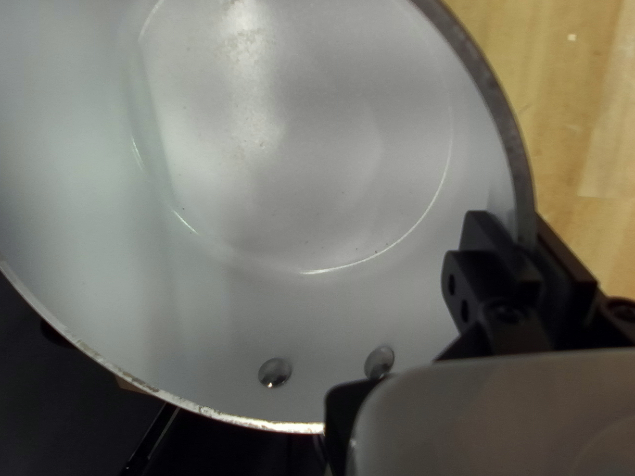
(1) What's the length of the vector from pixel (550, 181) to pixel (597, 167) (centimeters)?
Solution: 2.9 cm
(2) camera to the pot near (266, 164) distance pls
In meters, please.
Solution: 0.206 m
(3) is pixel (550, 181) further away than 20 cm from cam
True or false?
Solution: true
